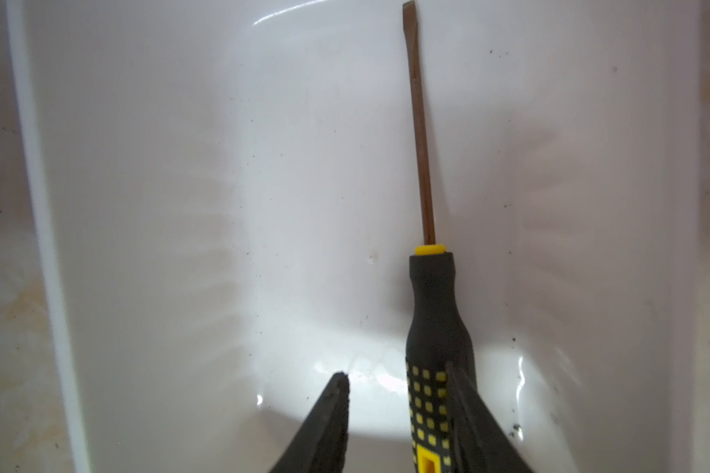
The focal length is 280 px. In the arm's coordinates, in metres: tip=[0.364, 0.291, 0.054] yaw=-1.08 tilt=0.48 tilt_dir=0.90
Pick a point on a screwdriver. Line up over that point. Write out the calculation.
Screwdriver: pixel (428, 303)
Going straight down, the gripper lands at: (399, 372)
Offset right in the picture ≈ 0.011 m
Offset up in the picture ≈ 0.026 m
Picture right, in the arm's axes = (cos(yaw), sin(yaw)) = (cos(-1.08), sin(-1.08)) = (0.471, -0.882)
Picture up, in the arm's axes = (-sin(yaw), cos(yaw)) = (0.882, 0.471)
Move = offset right × picture right + offset up × picture up = 0.011 × (0.471, -0.882) + 0.026 × (0.882, 0.471) = (0.028, 0.003) m
New position = tip + move = (0.364, 0.291) + (0.028, 0.003) = (0.392, 0.294) m
Length of the move = √(0.028² + 0.003²) = 0.028 m
Lined up before the move (within 0.02 m)? 0.028 ≥ 0.02, so no
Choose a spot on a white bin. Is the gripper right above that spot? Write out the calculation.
White bin: pixel (169, 211)
Going straight down, the gripper lands at: (399, 372)
Offset right in the picture ≈ -0.087 m
Offset up in the picture ≈ 0.060 m
Picture right, in the arm's axes = (cos(yaw), sin(yaw)) = (cos(-1.08), sin(-1.08)) = (0.471, -0.882)
Picture up, in the arm's axes = (-sin(yaw), cos(yaw)) = (0.882, 0.471)
Move = offset right × picture right + offset up × picture up = -0.087 × (0.471, -0.882) + 0.060 × (0.882, 0.471) = (0.012, 0.105) m
New position = tip + move = (0.364, 0.291) + (0.012, 0.105) = (0.376, 0.396) m
Length of the move = √(0.012² + 0.105²) = 0.106 m
Lined up (within 0.02 m)? 0.106 ≥ 0.02, so no
